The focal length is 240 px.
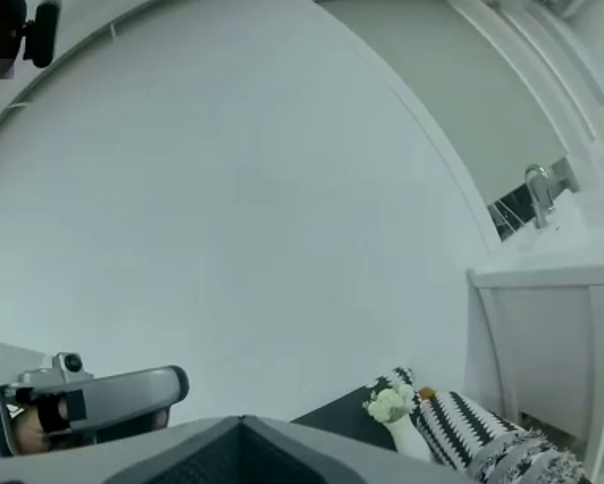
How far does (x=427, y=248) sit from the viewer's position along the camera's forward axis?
0.82m

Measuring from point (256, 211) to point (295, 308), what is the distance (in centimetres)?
33.1

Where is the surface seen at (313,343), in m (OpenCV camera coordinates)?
(0.043, 0.310, 0.702)

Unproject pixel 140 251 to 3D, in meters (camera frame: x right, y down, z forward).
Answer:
(-0.538, 0.009, 0.696)

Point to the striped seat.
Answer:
[487, 440]

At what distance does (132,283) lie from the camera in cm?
66.9

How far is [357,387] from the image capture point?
2.256 ft

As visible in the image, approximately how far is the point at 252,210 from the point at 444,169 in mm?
728

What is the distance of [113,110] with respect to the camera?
2.661ft

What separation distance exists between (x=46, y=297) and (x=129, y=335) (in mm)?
451

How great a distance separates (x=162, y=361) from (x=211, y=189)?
23.67 inches

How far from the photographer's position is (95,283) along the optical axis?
0.65 metres

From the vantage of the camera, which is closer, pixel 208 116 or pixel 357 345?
pixel 357 345

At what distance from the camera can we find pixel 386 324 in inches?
29.28

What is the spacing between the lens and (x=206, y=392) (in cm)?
62.1

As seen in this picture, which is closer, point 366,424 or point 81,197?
point 366,424

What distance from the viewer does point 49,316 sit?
1.940 ft
